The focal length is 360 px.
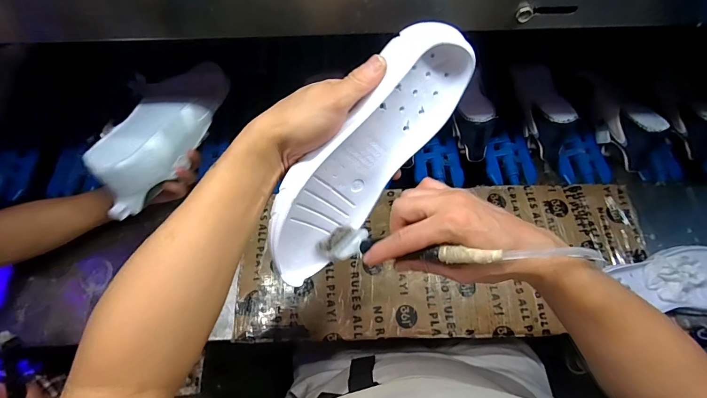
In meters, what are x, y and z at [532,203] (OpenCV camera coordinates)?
(0.314, 0.009, 0.637)

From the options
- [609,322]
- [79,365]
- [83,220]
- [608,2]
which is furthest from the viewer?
[83,220]

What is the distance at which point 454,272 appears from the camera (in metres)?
0.314

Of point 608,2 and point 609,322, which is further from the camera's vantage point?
point 608,2

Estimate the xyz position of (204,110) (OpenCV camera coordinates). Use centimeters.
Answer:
(-23.6, -14.0, 57.6)

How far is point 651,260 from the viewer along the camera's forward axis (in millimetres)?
557

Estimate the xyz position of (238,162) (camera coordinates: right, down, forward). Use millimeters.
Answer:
(-95, -30, 301)

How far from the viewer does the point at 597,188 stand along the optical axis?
0.641 m

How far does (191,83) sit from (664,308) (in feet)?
2.702

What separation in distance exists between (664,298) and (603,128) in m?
0.327

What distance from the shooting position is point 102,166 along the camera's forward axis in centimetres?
46.4

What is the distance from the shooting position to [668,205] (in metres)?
0.631

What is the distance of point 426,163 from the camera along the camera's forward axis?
0.699 metres

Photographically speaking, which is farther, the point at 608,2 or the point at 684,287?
the point at 684,287

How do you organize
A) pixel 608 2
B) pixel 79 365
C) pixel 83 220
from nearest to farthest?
pixel 79 365 < pixel 608 2 < pixel 83 220

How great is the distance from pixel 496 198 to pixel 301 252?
0.407 meters

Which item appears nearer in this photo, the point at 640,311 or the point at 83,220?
the point at 640,311

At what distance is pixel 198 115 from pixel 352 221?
0.338m

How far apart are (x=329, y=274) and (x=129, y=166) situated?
321mm

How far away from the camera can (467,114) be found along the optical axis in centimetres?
63.1

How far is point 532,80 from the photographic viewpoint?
76.9cm

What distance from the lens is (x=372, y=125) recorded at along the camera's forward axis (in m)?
0.341

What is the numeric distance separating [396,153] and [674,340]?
0.286m
